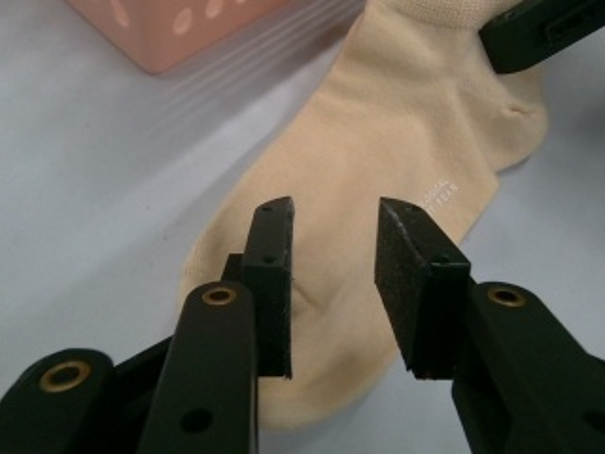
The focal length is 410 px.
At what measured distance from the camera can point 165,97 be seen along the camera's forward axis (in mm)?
152

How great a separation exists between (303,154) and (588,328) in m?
0.131

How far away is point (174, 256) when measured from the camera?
129 mm

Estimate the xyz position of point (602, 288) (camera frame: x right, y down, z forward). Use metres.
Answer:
(0.125, 0.026, 0.172)

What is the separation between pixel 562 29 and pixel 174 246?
0.525ft

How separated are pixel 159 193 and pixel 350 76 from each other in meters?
0.089

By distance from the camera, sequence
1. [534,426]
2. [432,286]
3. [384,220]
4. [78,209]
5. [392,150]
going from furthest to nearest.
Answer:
[392,150]
[78,209]
[384,220]
[432,286]
[534,426]

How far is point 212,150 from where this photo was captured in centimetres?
14.9

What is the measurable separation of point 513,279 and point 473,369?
0.104 metres

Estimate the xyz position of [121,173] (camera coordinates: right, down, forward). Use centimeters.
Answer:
(-6.0, -1.8, 13.6)

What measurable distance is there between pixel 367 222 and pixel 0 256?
113mm

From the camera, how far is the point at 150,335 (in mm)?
118

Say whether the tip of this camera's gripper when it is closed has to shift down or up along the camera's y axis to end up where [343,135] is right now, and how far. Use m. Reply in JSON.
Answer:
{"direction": "up", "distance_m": 0.038}

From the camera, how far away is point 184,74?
159mm

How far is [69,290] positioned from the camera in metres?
0.117

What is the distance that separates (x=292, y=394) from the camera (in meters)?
0.117

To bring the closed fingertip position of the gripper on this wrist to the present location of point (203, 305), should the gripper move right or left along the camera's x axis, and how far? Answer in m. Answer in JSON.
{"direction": "left", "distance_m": 0.025}

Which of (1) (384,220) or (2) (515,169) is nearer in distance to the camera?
(1) (384,220)

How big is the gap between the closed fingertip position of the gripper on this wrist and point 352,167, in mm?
49

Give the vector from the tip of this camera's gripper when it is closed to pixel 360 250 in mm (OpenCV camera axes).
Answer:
(11, 6, 22)

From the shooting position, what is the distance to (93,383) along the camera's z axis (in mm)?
56

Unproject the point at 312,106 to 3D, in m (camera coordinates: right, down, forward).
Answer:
(0.004, -0.047, 0.162)

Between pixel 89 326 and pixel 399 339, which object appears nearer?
pixel 399 339

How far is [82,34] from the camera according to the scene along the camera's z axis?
153mm

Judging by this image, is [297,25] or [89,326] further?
[297,25]

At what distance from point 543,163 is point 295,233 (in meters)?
0.137

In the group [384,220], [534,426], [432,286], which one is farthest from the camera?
[384,220]
